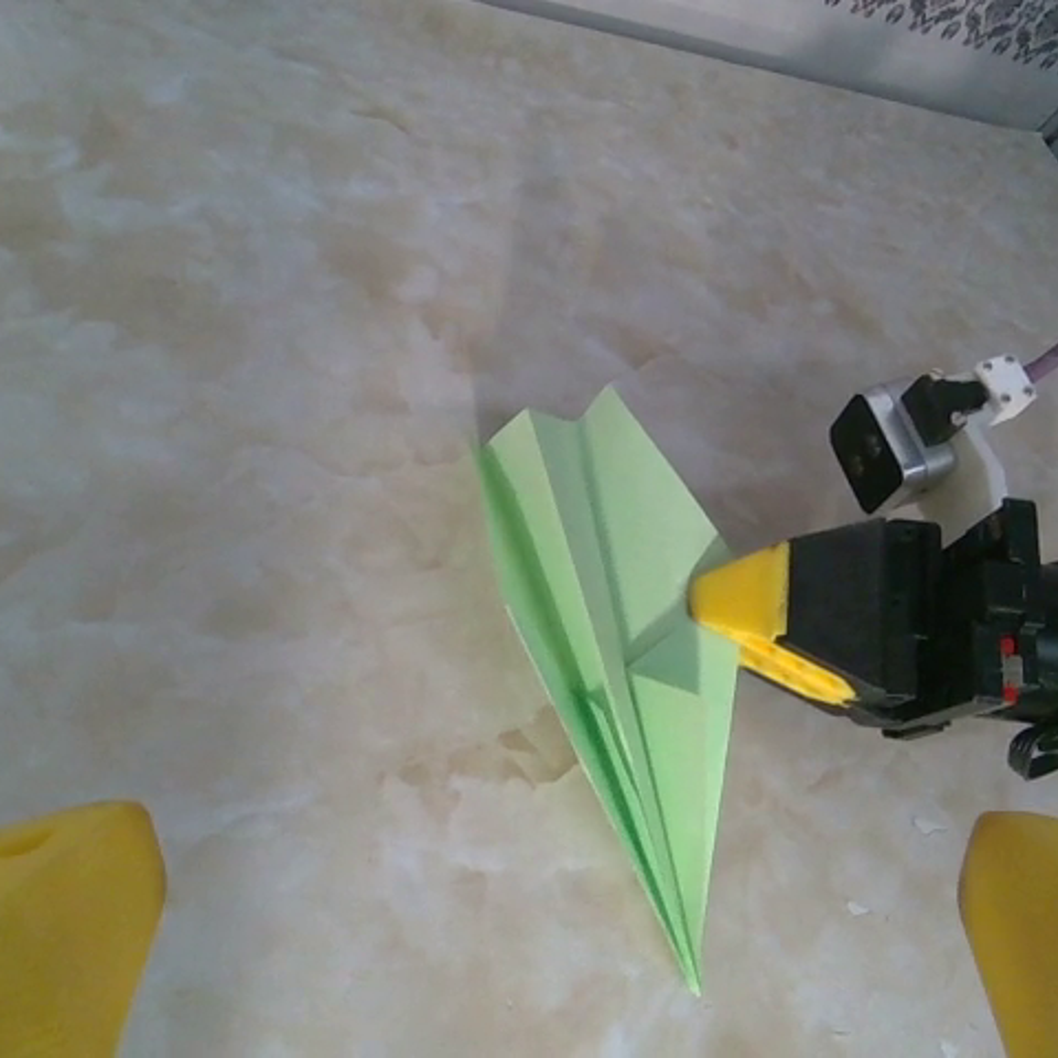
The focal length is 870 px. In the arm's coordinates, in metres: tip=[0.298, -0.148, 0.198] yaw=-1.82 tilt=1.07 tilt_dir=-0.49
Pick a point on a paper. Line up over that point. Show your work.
Paper: pixel (600, 538)
Going straight down, the gripper lands at: (288, 990)
Error right in the image ≈ 0.084 m
Error up in the image ≈ 0.155 m
Image right, in the arm's axes = (cos(yaw), sin(yaw)) = (cos(-1.82), sin(-1.82)) = (-0.247, -0.969)
Image up, in the arm's axes = (-sin(yaw), cos(yaw)) = (0.969, -0.247)
Move = error right · image right + error up · image up = 0.084 · (-0.247, -0.969) + 0.155 · (0.969, -0.247) = (0.129, -0.120) m
Goal = tip + move = (0.298, -0.148) + (0.129, -0.120) = (0.427, -0.268) m
Length of the move = √(0.129² + (-0.120)²) = 0.176 m
Lined up to begin with (within 0.02 m)? 0.176 ≥ 0.02, so no
